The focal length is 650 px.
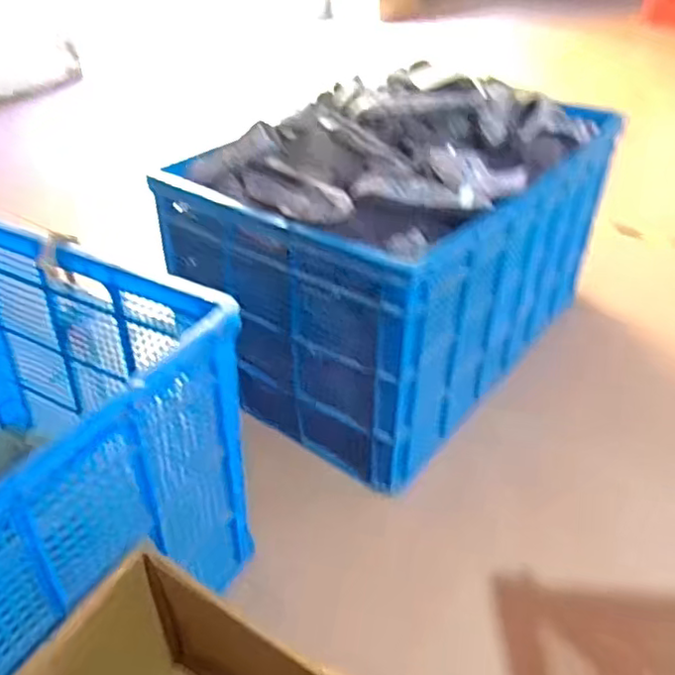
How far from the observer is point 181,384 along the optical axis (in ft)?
2.775

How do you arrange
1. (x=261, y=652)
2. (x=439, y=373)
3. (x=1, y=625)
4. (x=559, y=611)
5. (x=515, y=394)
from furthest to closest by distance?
1. (x=515, y=394)
2. (x=439, y=373)
3. (x=559, y=611)
4. (x=261, y=652)
5. (x=1, y=625)

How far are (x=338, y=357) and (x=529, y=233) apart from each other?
19.88 inches

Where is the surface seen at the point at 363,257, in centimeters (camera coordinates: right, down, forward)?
(4.1, -13.0, 104.0)

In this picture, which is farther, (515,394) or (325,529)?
(515,394)

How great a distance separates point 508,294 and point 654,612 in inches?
25.59

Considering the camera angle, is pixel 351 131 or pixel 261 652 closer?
pixel 261 652

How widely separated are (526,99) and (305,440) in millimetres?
906

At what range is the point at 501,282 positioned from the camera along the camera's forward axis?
4.431ft

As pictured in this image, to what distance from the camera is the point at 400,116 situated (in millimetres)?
1283

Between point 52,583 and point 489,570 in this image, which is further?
point 489,570

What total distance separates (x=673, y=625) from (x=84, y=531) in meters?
0.939

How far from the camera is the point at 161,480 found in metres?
0.872

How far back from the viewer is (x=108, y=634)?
0.837 m

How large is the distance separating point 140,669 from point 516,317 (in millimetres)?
1052

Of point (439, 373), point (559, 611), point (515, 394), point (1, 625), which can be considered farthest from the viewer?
point (515, 394)

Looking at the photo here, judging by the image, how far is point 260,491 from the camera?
4.171 feet

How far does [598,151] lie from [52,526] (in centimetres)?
145.8

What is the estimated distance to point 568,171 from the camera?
137.9 cm

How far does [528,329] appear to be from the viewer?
1.645m

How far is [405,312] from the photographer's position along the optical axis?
3.386ft

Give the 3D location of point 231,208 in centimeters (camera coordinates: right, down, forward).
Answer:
(-20.0, -24.4, 121.1)

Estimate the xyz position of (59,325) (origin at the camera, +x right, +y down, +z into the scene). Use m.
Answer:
(-0.494, -0.022, 1.143)
